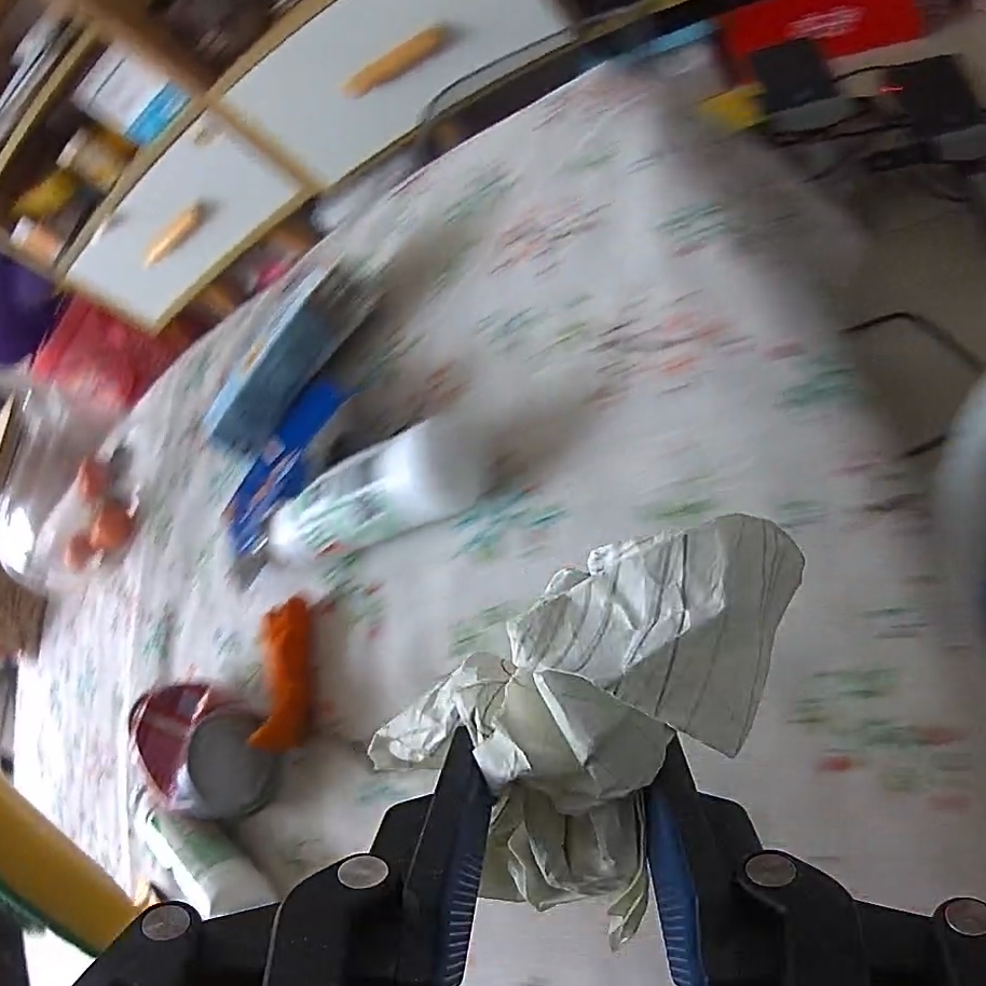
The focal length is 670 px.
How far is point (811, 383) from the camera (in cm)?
20.5
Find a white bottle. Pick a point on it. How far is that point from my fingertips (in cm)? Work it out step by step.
Where the fingertips would meet: at (572, 760), depth ~ 12.9 cm
White bottle: at (427, 474), depth ~ 23.3 cm
Forward = object depth - fingertip depth = 23.3 - 12.9 = 10.4 cm
Right of the fingertips ~ -5.1 cm
Down from the fingertips ~ -7.4 cm
Distance = sqrt(forward**2 + right**2 + down**2) = sqrt(10.4**2 + (-5.1)**2 + (-7.4)**2) = 13.7 cm
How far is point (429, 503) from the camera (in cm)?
24.0
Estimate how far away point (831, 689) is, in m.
0.175
